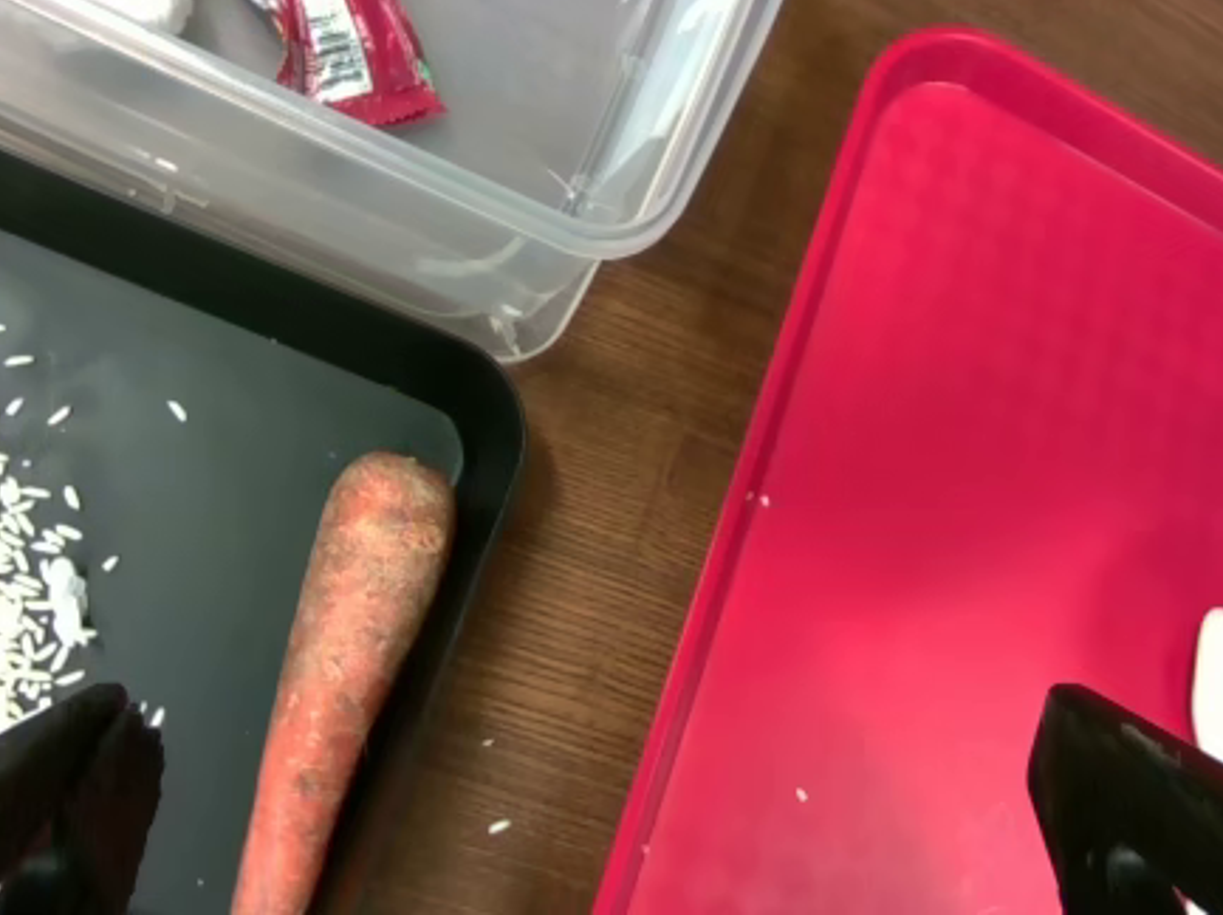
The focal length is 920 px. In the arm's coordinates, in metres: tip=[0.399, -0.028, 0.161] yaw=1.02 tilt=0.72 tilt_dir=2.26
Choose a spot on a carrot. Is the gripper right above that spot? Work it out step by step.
Carrot: pixel (345, 662)
Where the gripper would land: (426, 658)
Error right in the image ≈ -0.021 m
Error up in the image ≈ 0.000 m
Image right, in the arm's axes = (cos(yaw), sin(yaw)) = (cos(1.02), sin(1.02)) = (0.523, 0.852)
Image up, in the arm's axes = (-sin(yaw), cos(yaw)) = (-0.852, 0.523)
Move = error right × image right + error up × image up = -0.021 × (0.523, 0.852) + 0.000 × (-0.852, 0.523) = (-0.011, -0.018) m
New position = tip + move = (0.399, -0.028) + (-0.011, -0.018) = (0.388, -0.046) m
Distance to move = √((-0.011)² + (-0.018)²) = 0.021 m
Lined up (within 0.02 m)? 0.021 ≥ 0.02, so no
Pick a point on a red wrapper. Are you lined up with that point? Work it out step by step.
Red wrapper: pixel (326, 12)
Where the gripper would land: (426, 658)
Error right in the image ≈ -0.040 m
Error up in the image ≈ 0.183 m
Image right, in the arm's axes = (cos(yaw), sin(yaw)) = (cos(1.02), sin(1.02)) = (0.523, 0.852)
Image up, in the arm's axes = (-sin(yaw), cos(yaw)) = (-0.852, 0.523)
Move = error right × image right + error up × image up = -0.040 × (0.523, 0.852) + 0.183 × (-0.852, 0.523) = (-0.177, 0.062) m
New position = tip + move = (0.399, -0.028) + (-0.177, 0.062) = (0.222, 0.034) m
Distance to move = √((-0.177)² + 0.062²) = 0.188 m
Lined up (within 0.02 m)? 0.188 ≥ 0.02, so no
